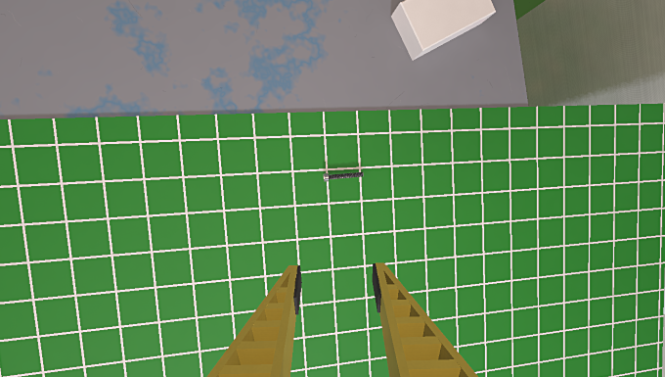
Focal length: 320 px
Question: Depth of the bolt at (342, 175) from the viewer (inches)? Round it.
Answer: roughly 9 inches

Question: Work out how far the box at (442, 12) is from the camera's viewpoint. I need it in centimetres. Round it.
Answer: roughly 23 centimetres

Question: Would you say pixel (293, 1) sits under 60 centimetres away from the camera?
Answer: yes

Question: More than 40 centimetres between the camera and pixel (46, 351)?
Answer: no

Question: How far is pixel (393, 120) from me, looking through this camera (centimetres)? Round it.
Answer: roughly 25 centimetres

